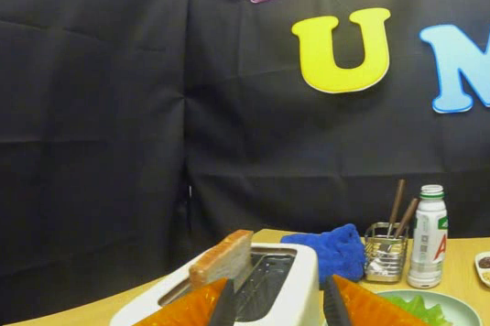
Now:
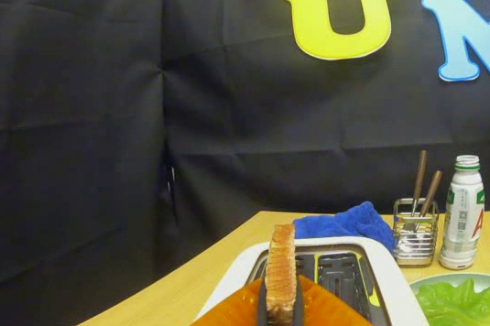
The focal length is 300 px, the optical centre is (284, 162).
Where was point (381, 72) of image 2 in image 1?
[379, 104]
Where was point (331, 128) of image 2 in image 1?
[330, 156]
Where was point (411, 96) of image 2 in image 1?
[406, 128]
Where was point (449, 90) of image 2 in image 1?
[442, 121]
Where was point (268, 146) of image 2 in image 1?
[275, 170]
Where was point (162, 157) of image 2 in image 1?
[181, 175]
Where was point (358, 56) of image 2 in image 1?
[358, 89]
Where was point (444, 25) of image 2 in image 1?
[440, 57]
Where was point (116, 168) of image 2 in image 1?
[138, 182]
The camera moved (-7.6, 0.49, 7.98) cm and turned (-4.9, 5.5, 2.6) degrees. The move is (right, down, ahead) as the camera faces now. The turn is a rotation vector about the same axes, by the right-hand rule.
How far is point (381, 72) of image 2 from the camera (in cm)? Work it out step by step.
Same point in image 1: (379, 104)
Lens distortion: too large to triangulate
Depth by eye ≈ 72.8 cm
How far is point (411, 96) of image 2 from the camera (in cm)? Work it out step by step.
Same point in image 1: (406, 128)
Lens distortion: too large to triangulate
Depth by eye ≈ 70.9 cm
